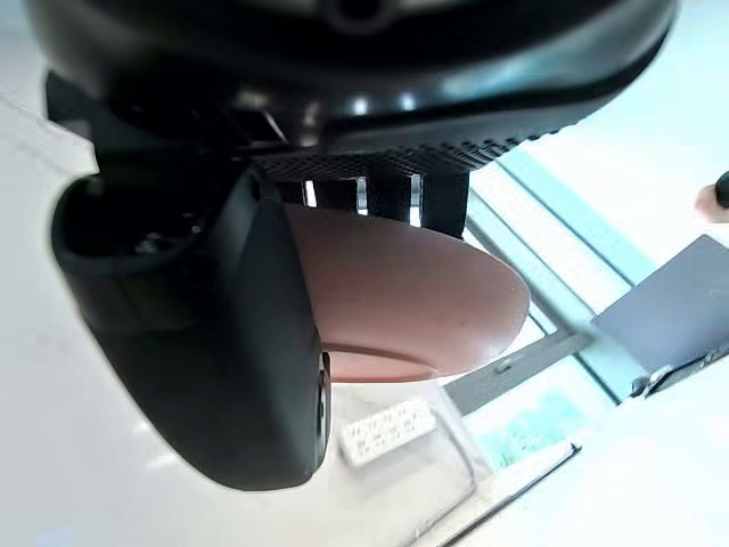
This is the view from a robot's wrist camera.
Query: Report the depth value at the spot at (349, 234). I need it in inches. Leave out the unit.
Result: 3.4
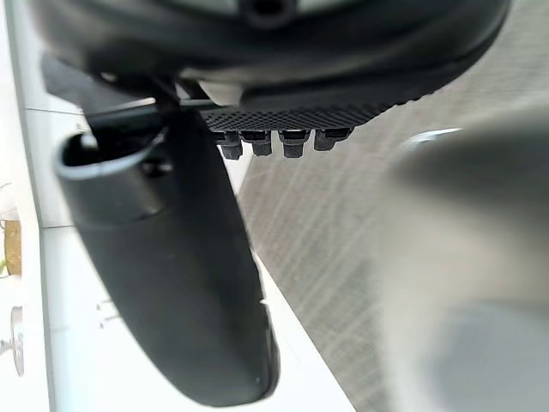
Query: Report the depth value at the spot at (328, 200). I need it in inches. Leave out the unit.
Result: 33.4
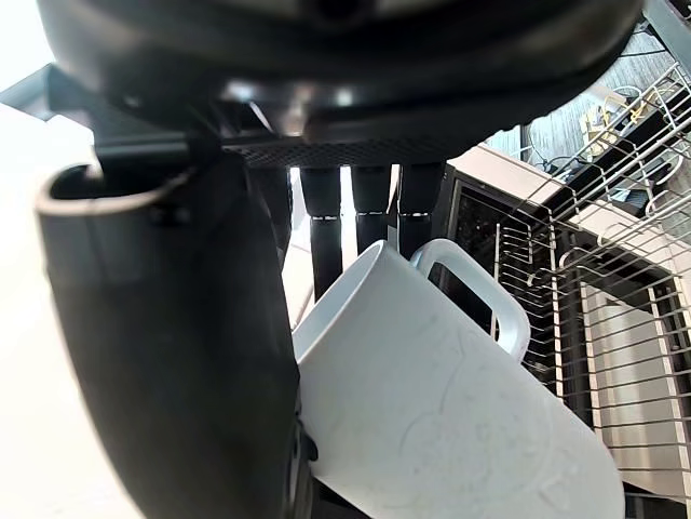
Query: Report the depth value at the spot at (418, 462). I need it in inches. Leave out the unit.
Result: 3.0
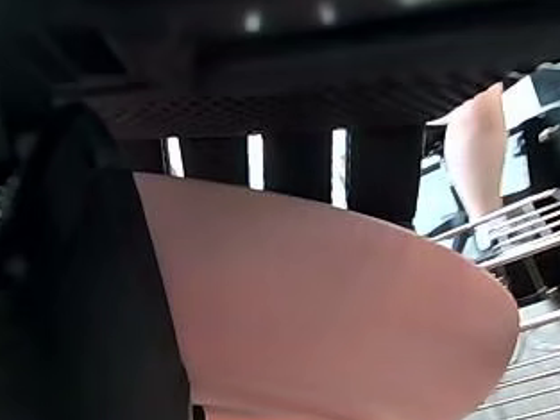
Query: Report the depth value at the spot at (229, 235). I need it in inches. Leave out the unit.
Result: 3.1
